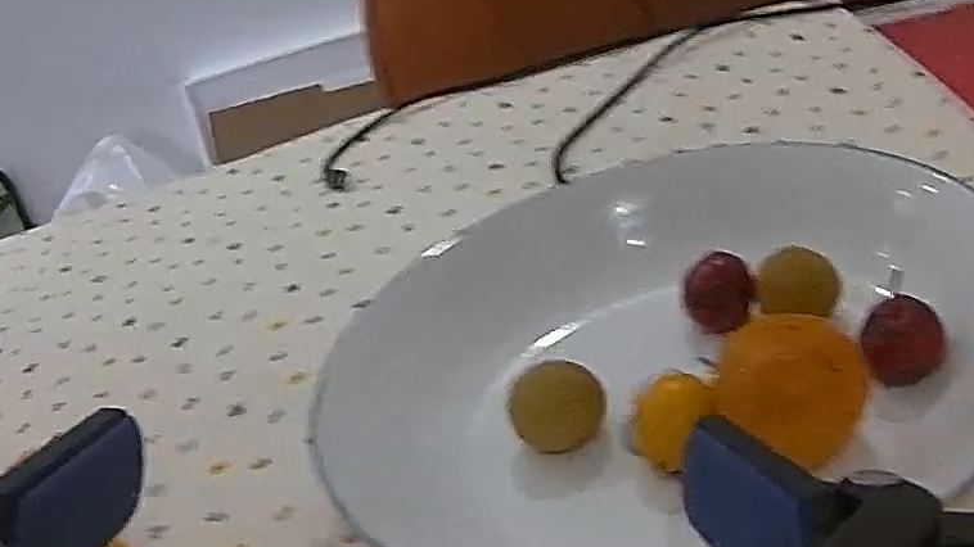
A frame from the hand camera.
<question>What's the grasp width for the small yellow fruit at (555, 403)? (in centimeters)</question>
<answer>2.8 centimeters</answer>
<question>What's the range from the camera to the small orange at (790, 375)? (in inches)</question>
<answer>8.6 inches</answer>
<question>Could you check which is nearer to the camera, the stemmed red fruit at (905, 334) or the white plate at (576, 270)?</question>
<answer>The stemmed red fruit</answer>
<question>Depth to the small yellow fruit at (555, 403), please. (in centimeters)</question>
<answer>26.3 centimeters</answer>
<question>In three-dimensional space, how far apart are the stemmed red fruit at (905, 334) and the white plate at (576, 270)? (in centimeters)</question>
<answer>12.4 centimeters</answer>
